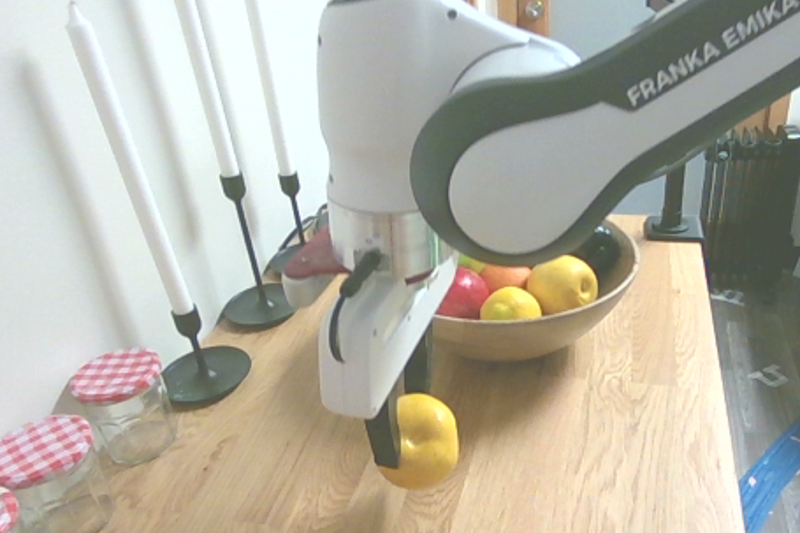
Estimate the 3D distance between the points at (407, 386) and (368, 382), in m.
0.165
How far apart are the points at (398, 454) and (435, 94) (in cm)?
28.3
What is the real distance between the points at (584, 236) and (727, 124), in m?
0.084
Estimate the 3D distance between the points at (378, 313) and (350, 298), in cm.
2.4
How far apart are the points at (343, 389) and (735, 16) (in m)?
0.301
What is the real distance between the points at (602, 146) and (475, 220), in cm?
6.9
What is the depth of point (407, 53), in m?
0.393
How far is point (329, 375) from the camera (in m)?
0.437
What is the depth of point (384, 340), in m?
0.457
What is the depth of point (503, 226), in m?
0.335
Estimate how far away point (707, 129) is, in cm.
32.3
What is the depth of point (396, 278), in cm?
46.4
